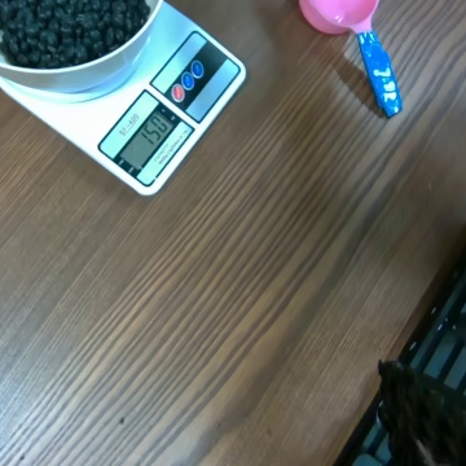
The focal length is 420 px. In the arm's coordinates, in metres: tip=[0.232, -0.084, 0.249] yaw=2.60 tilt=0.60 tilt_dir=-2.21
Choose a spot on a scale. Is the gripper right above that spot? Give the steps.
Scale: pixel (136, 122)
Where the gripper would land: (170, 317)
Offset right in the image ~ -0.032 m
Offset up in the image ~ 0.163 m
Image right, in the arm's axes = (cos(yaw), sin(yaw)) = (cos(2.60), sin(2.60)) = (-0.857, 0.516)
Image up, in the arm's axes = (-sin(yaw), cos(yaw)) = (-0.516, -0.857)
Move = offset right * image right + offset up * image up = -0.032 * (-0.857, 0.516) + 0.163 * (-0.516, -0.857) = (-0.057, -0.156) m
New position = tip + move = (0.232, -0.084) + (-0.057, -0.156) = (0.175, -0.240) m
Length of the move = sqrt((-0.057)**2 + (-0.156)**2) = 0.166 m
Lined up (within 0.02 m)? 0.166 >= 0.02, so no
